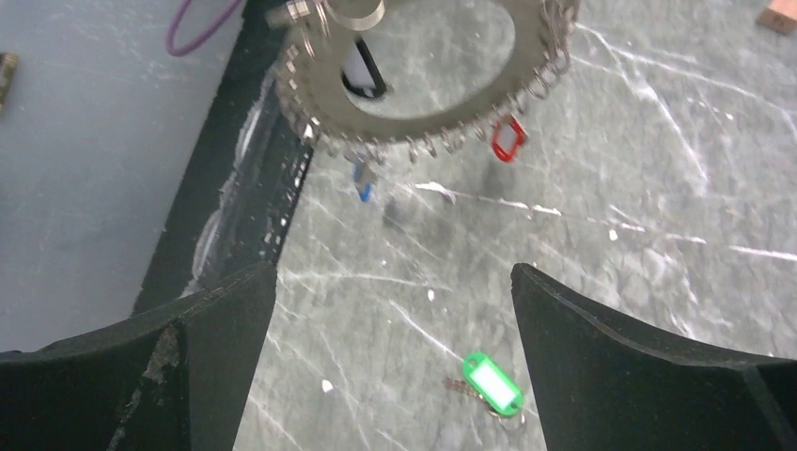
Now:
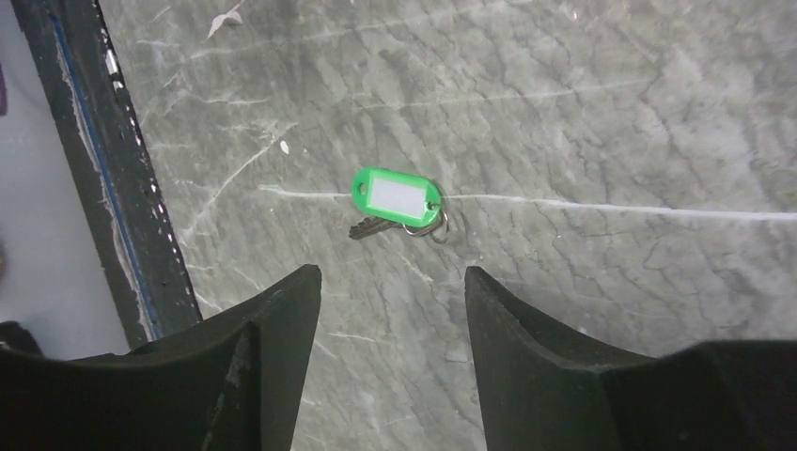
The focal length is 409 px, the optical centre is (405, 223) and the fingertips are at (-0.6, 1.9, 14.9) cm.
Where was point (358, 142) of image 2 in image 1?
[487, 335]
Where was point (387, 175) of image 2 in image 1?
[495, 368]
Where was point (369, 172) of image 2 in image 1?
[485, 358]
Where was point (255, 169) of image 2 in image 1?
[395, 288]
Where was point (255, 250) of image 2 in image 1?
[352, 334]
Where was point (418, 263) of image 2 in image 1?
[479, 429]
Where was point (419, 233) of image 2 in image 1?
[493, 413]
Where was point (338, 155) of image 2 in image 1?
[468, 331]
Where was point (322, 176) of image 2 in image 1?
[447, 333]
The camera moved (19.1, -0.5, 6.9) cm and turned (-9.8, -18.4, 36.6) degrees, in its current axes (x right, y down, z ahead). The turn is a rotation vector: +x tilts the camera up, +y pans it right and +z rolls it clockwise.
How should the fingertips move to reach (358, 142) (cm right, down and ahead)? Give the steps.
Same point in image 1: (487, 335)
Lens distortion: small
Corrected for the turn = (487, 335) rotated by (9.8, 18.4, -36.6) degrees = (664, 154)
Disparity in x = 664 - 358 = 306 px
Pixels from centre = 664 - 405 = 259 px
Depth = (focal length · move right - pixels from centre · move ahead) / disparity = (409 · 19.1 - 259 · 6.9) / 306 = (7811.9 - 1787.1) / 306 = 6024.8 / 306 = 19.7 cm
Right of the camera = (x - centre x) · depth / focal length = (358 - 405) · 19.7 / 409 = -2.3 cm
Down from the camera = (y - centre y) · depth / focal length = (142 - 223) · 19.7 / 409 = -3.9 cm
Offset = (right, down, depth) - fingertips = (-2.3, -3.9, 19.7) - (-0.6, 1.9, 14.9) = (-1.7, -5.8, 4.8) cm
Between the fingers? no
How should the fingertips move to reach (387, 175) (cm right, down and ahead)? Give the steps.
Same point in image 1: (495, 368)
Lens distortion: small
Corrected for the turn = (495, 368) rotated by (9.8, 18.4, -36.6) degrees = (694, 178)
Disparity in x = 694 - 387 = 307 px
Pixels from centre = 694 - 405 = 289 px
Depth = (focal length · move right - pixels from centre · move ahead) / disparity = (409 · 19.1 - 289 · 6.9) / 307 = (7811.9 - 1994.1) / 307 = 5817.8 / 307 = 19.0 cm
Right of the camera = (x - centre x) · depth / focal length = (387 - 405) · 19.0 / 409 = -0.8 cm
Down from the camera = (y - centre y) · depth / focal length = (175 - 223) · 19.0 / 409 = -2.2 cm
Offset = (right, down, depth) - fingertips = (-0.8, -2.2, 19.0) - (-0.6, 1.9, 14.9) = (-0.2, -4.1, 4.1) cm
Between the fingers? no
